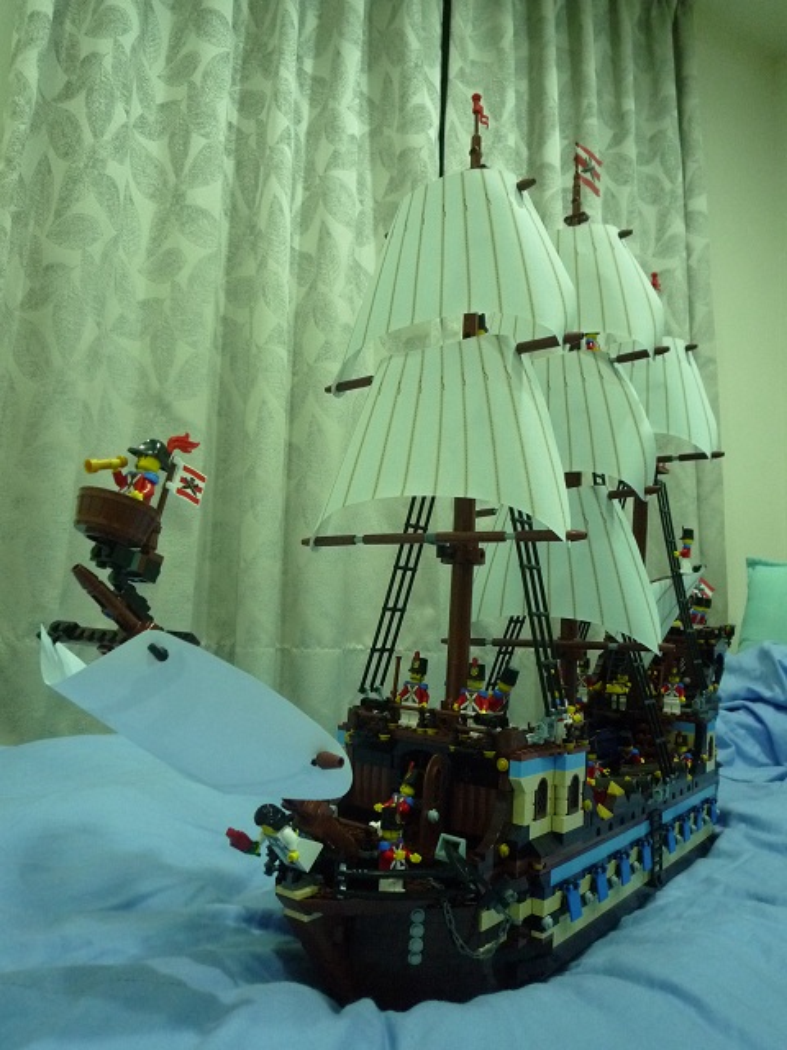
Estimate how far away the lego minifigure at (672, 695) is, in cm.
74.9
